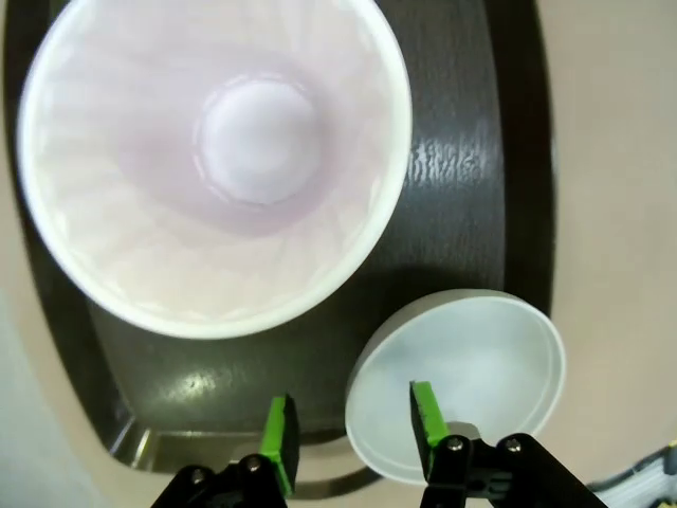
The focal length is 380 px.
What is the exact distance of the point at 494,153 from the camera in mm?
195

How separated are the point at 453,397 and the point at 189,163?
190 mm

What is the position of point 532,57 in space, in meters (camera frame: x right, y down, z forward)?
(0.116, -0.117, 0.177)

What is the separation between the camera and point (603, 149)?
0.671 ft

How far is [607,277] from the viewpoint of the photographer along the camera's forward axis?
0.23 m

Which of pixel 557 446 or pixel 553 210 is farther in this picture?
pixel 557 446

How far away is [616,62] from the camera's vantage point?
188 mm

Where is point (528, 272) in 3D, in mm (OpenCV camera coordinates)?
(122, 6, 216)

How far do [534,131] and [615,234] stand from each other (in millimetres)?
110

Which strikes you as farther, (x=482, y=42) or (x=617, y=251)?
(x=617, y=251)

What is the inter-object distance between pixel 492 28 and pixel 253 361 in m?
0.24

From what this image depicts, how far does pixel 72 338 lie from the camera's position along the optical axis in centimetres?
20.1

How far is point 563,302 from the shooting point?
232mm

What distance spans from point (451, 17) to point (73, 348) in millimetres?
295

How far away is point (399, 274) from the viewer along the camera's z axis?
0.698 feet

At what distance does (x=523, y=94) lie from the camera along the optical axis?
0.606 ft

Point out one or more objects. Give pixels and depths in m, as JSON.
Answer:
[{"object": "bowl", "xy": [476, 361], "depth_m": 0.202}, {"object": "tray floor", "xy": [455, 191], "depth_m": 0.198}]

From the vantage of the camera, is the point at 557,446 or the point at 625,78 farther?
the point at 557,446
